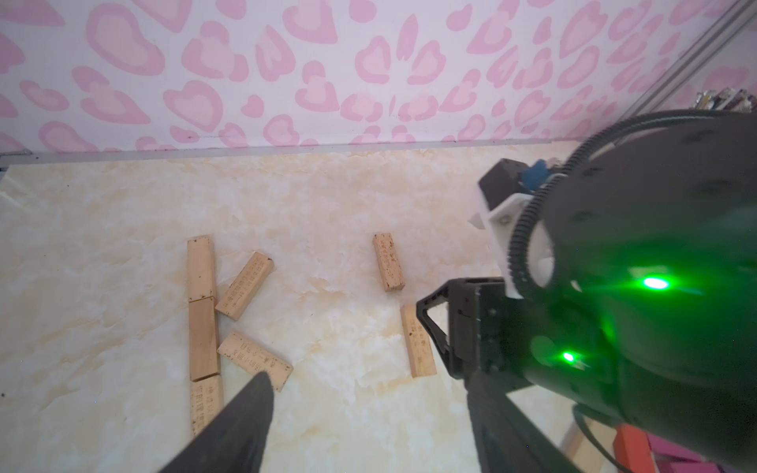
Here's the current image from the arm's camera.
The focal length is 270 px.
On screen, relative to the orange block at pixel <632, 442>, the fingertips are higher.
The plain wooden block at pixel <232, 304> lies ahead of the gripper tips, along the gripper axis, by 16.8 centimeters.
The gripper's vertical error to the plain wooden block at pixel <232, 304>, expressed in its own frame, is 11.0 centimeters down.
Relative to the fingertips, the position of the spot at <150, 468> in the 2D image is lower.
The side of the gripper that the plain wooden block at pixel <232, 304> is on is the left.
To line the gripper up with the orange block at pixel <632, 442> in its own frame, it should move 28.3 centimeters right and 22.8 centimeters down.
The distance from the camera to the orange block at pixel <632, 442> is 28.5 centimeters.
